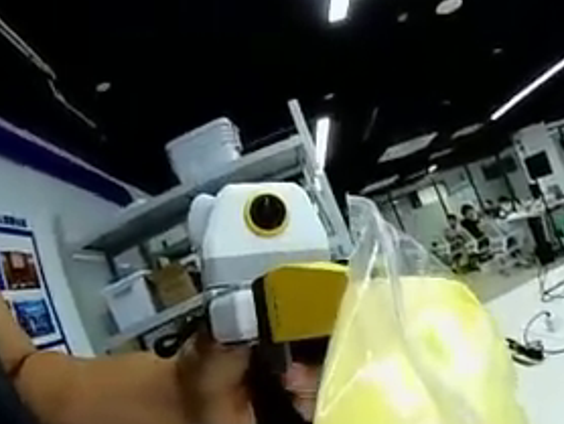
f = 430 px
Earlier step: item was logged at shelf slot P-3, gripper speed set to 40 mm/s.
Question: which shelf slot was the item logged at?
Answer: It was logged at shelf slot P-3.

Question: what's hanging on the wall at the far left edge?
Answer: It's a poster or display board with pictures on it.

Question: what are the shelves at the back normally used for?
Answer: Storing bins and boxes.

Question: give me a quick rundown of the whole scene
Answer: A hand is holding up a white and yellow device with a round dark lens-like part, next to a clear plastic bag with something yellow in it. Behind it are shelves with storage bins, and a wall poster is on the left. People are sitting in the background on the right, under a dark ceiling with strip lights.

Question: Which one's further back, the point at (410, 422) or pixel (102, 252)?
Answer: pixel (102, 252)

